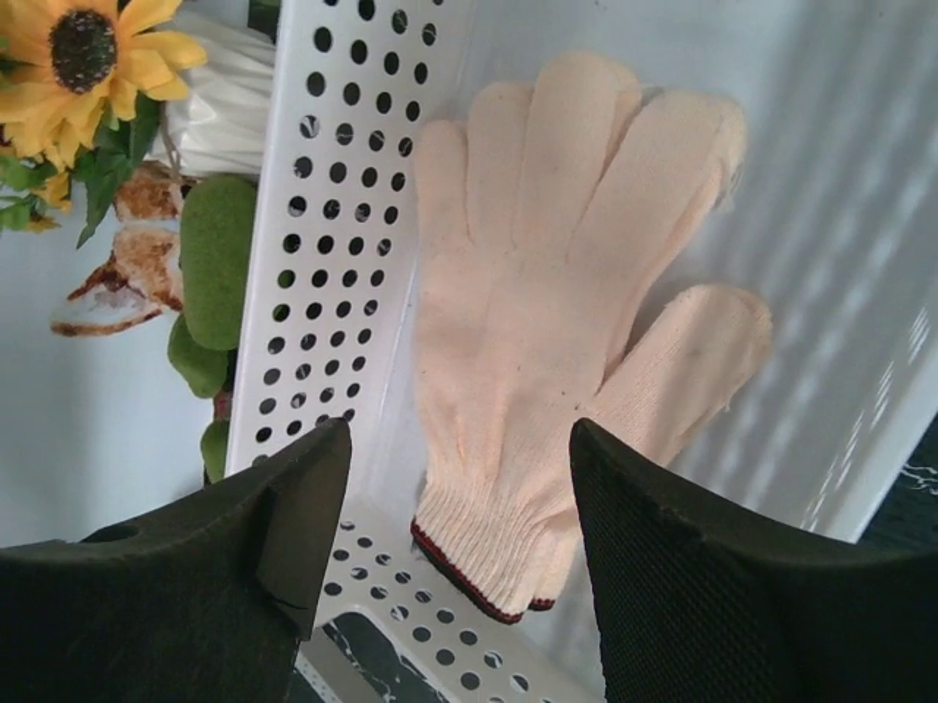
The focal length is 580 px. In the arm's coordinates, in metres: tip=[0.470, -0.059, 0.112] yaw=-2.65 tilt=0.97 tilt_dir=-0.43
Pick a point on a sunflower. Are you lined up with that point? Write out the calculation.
Sunflower: pixel (88, 51)
Where the gripper would land, going straight down: (609, 387)
Gap right in the image ≈ -0.198 m
Gap up in the image ≈ 0.134 m
Image right, in the arm's axes = (cos(yaw), sin(yaw)) = (cos(-2.65), sin(-2.65)) = (-0.882, -0.472)
Image up, in the arm's axes = (-sin(yaw), cos(yaw)) = (0.472, -0.882)
Move = gap right × image right + gap up × image up = -0.198 × (-0.882, -0.472) + 0.134 × (0.472, -0.882) = (0.238, -0.025) m
Target = tip + move = (0.470, -0.059) + (0.238, -0.025) = (0.708, -0.084) m
Length of the move = √(0.238² + (-0.025)²) = 0.239 m
Lined up (within 0.02 m)? 0.239 ≥ 0.02, so no
